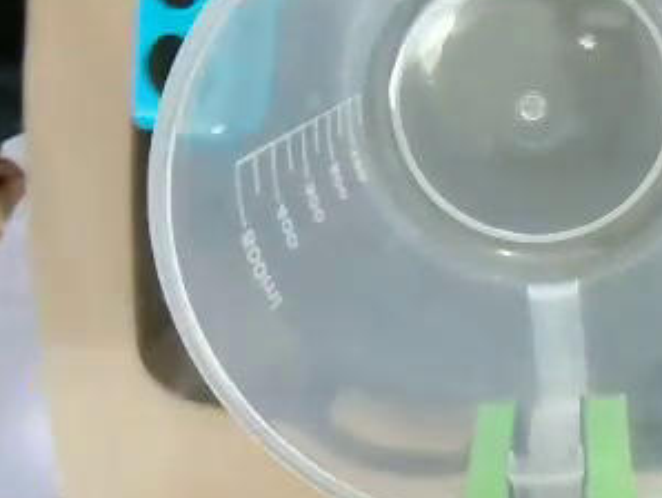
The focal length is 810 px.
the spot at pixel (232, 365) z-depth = 11.4 cm
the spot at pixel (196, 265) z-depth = 11.4 cm
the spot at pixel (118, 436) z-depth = 48.5 cm
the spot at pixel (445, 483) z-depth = 11.9 cm
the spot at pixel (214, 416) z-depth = 45.8 cm
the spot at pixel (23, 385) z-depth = 170.3 cm
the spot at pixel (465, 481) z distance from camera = 11.9 cm
